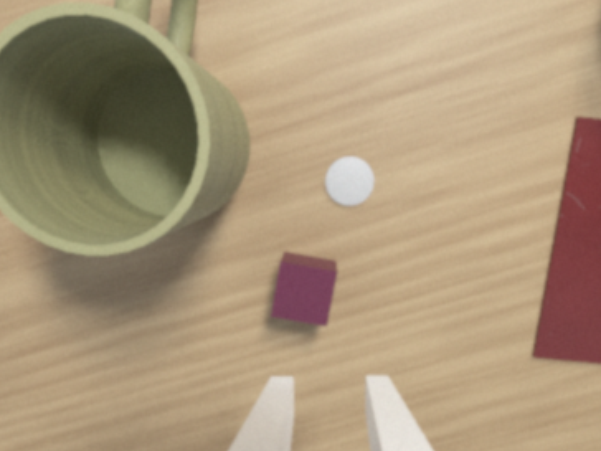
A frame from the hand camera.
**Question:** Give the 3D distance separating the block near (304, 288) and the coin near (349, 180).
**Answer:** Around 2.0 inches.

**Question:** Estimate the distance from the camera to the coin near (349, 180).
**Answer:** Around 8.9 inches.

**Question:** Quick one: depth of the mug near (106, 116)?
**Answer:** Around 8.9 inches.

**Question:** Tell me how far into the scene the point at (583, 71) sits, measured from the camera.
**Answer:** Around 8.6 inches.

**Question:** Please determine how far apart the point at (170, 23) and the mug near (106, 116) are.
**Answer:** Around 2.0 inches.

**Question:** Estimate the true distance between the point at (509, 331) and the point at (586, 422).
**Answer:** Around 2.4 inches.

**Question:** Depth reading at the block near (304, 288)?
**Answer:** Around 8.3 inches.

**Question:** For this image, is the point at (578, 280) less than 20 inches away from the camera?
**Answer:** Yes.

